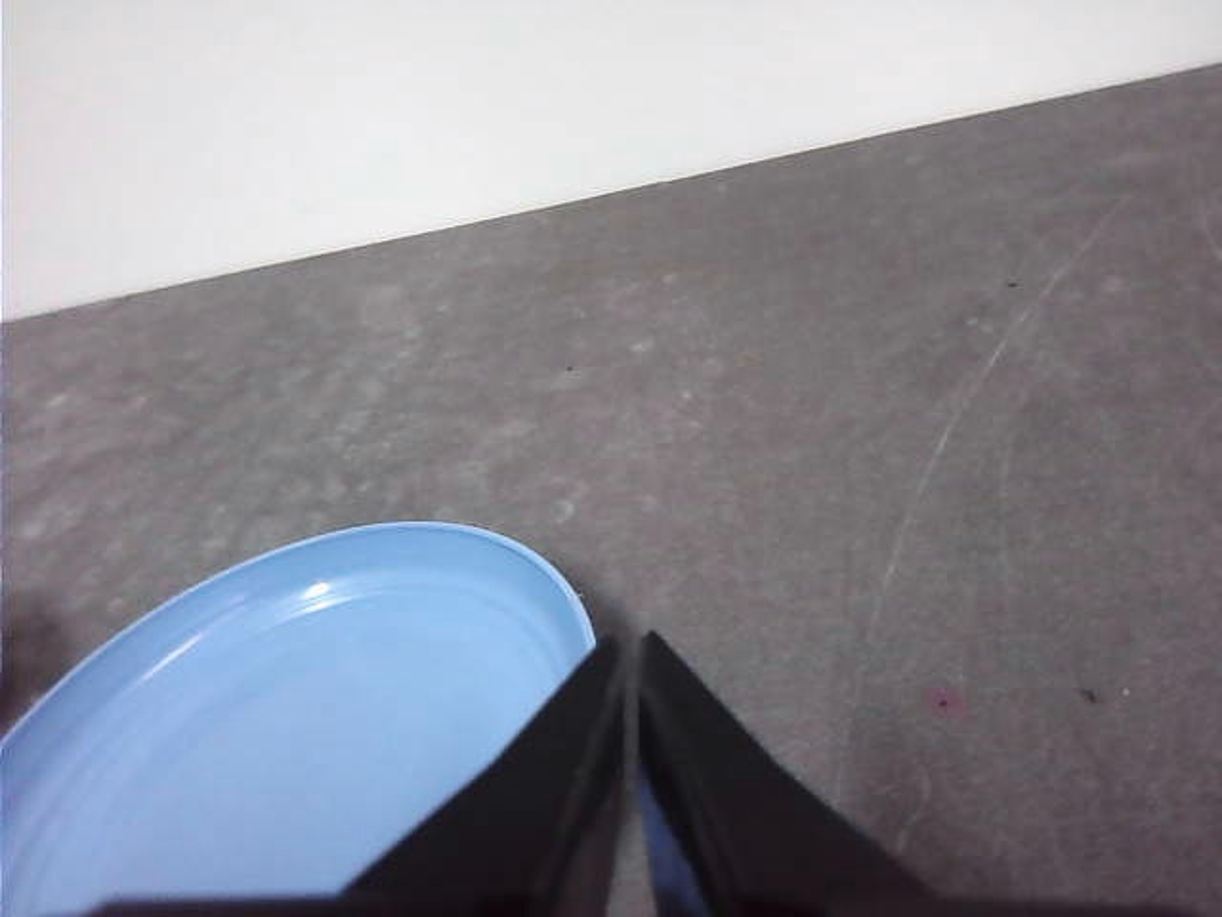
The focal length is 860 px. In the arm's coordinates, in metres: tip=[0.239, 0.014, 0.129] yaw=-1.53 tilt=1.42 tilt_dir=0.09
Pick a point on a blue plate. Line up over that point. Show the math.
Blue plate: at (289, 726)
Where the gripper would land: below the image
Error right in the image ≈ -0.146 m
Error up in the image ≈ 0.112 m
Image right, in the arm's axes = (cos(yaw), sin(yaw)) = (cos(-1.53), sin(-1.53)) = (0.041, -0.999)
Image up, in the arm's axes = (-sin(yaw), cos(yaw)) = (0.999, 0.041)
Move = error right · image right + error up · image up = -0.146 · (0.041, -0.999) + 0.112 · (0.999, 0.041) = (0.106, 0.150) m
Target = tip + move = (0.239, 0.014) + (0.106, 0.150) = (0.345, 0.164) m
Length of the move = √(0.106² + 0.150²) = 0.184 m
Lined up to begin with (within 0.02 m)? 0.184 ≥ 0.02, so no
